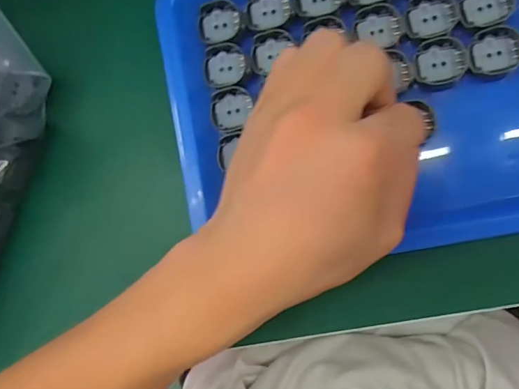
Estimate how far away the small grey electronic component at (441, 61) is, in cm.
23.8
